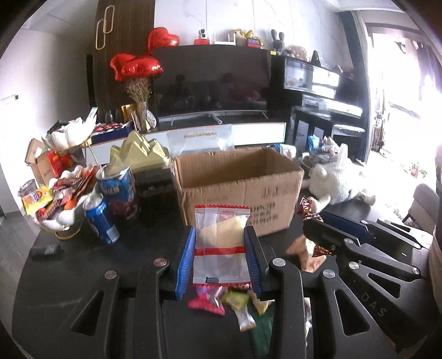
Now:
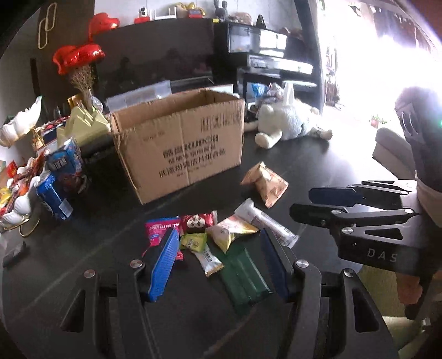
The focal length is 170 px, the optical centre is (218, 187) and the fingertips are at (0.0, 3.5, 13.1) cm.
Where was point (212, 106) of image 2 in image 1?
[275, 177]
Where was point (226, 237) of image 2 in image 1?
[265, 303]
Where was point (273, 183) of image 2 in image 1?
[314, 257]
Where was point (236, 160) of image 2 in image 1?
[286, 224]
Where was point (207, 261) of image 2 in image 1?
[243, 318]
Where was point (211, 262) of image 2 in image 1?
[246, 320]
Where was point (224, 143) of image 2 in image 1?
[279, 209]
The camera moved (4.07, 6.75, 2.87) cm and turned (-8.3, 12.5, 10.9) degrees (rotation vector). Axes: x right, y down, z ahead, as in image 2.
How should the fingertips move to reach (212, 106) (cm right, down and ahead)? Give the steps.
Match in image 1: (275, 177)
Lens distortion: too large to triangulate
Depth by eye ≈ 25.7 cm
Right of the camera ≈ -1.1 cm
Down from the camera ≈ -13.3 cm
From the fingertips = (right, down, depth) - fingertips = (-1.1, -13.3, 25.7) - (0.0, 3.5, 13.1) = (-1.1, -16.8, 12.6) cm
Between the fingers? no
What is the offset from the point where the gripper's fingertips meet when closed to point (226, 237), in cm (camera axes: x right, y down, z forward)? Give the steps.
Match in image 1: (265, 303)
Lens distortion: too large to triangulate
Depth by eye ≈ 22.0 cm
Right of the camera = (x - centre x) × depth / focal length = (226 - 218) × 22.0 / 170 = 1.0 cm
Down from the camera = (y - centre y) × depth / focal length = (237 - 187) × 22.0 / 170 = 6.5 cm
From the fingertips = (right, down, depth) - fingertips = (1.0, 6.5, 22.0) - (0.0, 3.5, 13.1) = (1.0, 3.0, 8.9) cm
Between the fingers? no
